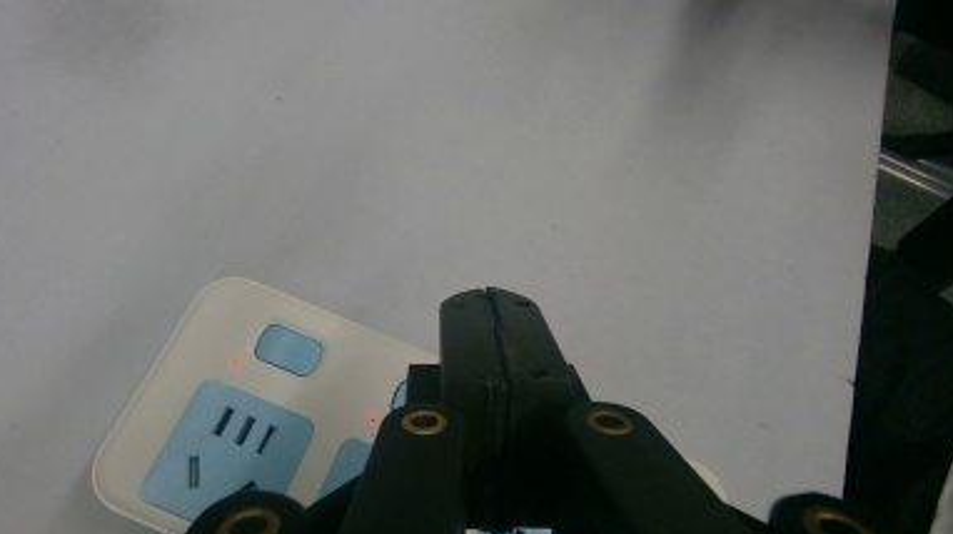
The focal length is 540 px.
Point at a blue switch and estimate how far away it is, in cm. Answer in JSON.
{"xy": [285, 345], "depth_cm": 15.8}
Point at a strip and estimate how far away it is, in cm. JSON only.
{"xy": [173, 425], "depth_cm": 14.5}
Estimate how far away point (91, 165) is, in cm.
20.5
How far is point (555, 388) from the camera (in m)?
0.075
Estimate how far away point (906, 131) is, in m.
1.116
